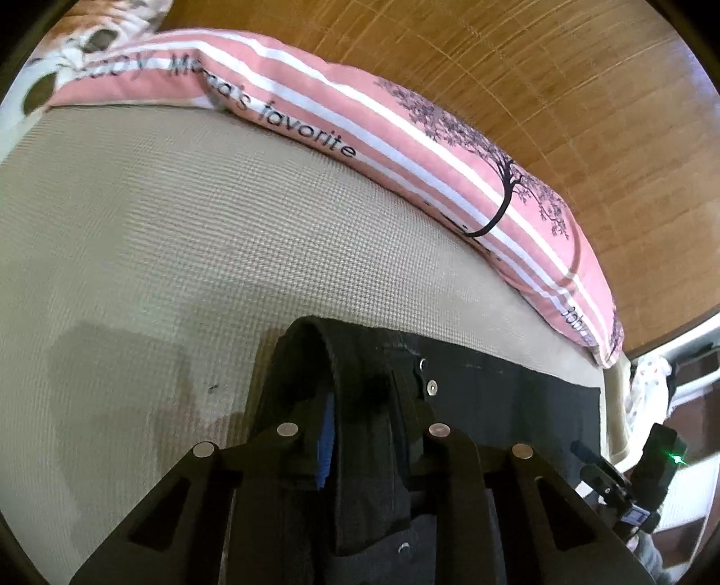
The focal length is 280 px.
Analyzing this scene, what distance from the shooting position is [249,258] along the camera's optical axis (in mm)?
136

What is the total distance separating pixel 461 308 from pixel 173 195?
8.66 inches

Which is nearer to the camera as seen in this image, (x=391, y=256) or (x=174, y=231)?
(x=174, y=231)

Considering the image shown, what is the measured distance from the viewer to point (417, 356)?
0.16 meters

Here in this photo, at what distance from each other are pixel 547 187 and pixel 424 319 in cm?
24.1

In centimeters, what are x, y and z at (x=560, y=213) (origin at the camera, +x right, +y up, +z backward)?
(22.4, 10.3, -24.1)

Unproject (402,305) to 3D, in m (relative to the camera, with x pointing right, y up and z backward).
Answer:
(0.028, -0.001, -0.182)

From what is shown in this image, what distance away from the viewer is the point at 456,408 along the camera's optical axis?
0.17 meters

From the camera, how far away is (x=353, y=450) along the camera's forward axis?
0.11 m

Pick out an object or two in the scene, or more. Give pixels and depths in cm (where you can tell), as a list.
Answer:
- wooden headboard (540,90)
- long pink striped pillow (405,135): 16.2 cm

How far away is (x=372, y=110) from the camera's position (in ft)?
0.49

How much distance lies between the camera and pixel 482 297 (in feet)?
0.79

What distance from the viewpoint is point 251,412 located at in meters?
0.12

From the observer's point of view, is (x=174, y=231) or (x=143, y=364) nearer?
(x=143, y=364)

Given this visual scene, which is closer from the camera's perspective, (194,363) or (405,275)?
(194,363)

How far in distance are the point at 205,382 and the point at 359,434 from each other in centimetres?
7.3

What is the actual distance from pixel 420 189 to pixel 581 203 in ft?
1.22

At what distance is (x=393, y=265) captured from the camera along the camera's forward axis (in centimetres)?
18.8
